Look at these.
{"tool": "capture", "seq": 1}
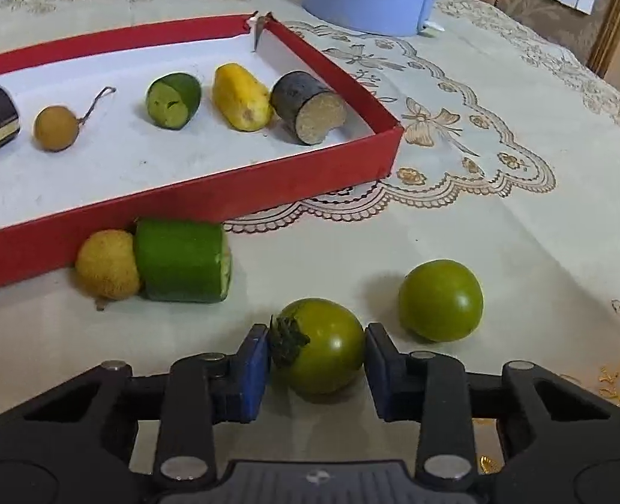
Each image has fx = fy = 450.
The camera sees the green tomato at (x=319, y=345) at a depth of 14 cm.
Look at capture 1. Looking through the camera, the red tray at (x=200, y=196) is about 19 cm away.
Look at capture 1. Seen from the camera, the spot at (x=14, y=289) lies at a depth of 17 cm.
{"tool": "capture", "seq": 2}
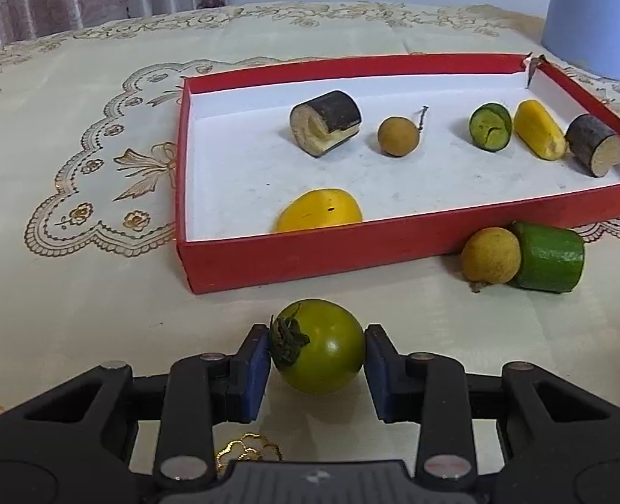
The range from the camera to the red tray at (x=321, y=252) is 21 cm.
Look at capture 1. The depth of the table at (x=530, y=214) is 27 cm.
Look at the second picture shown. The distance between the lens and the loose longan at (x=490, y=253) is 20 cm.
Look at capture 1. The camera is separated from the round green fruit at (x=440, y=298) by 17 cm.
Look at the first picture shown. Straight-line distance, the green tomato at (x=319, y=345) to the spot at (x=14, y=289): 14 cm.
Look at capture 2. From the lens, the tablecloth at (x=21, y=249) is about 24 cm away.
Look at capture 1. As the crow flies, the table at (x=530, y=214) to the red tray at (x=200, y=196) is 21 cm.
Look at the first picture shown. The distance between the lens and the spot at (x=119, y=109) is 27 cm.
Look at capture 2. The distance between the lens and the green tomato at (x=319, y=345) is 14 cm.
